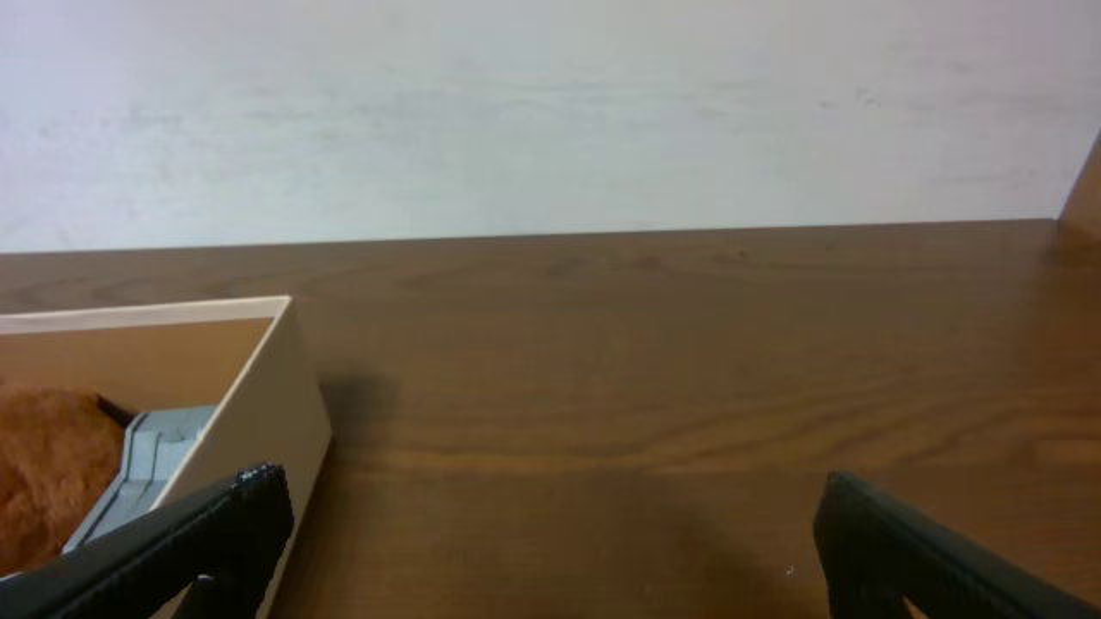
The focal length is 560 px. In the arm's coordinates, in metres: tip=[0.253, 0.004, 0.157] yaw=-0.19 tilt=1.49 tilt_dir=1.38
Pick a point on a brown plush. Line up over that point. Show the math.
Brown plush: at (59, 435)
Going straight down, the gripper lands: below the picture
Offset right in the picture ≈ -0.230 m
Offset up in the picture ≈ 0.125 m
Picture right, in the arm's axes = (cos(yaw), sin(yaw)) = (cos(-0.19), sin(-0.19)) = (0.982, -0.189)
Picture up, in the arm's axes = (-sin(yaw), cos(yaw)) = (0.189, 0.982)
Move = offset right × picture right + offset up × picture up = -0.230 × (0.982, -0.189) + 0.125 × (0.189, 0.982) = (-0.202, 0.166) m
Goal = tip + move = (0.253, 0.004) + (-0.202, 0.166) = (0.051, 0.170) m
Distance to move = √((-0.202)² + 0.166²) = 0.261 m
Lined up to begin with (within 0.02 m)? 0.261 ≥ 0.02, so no
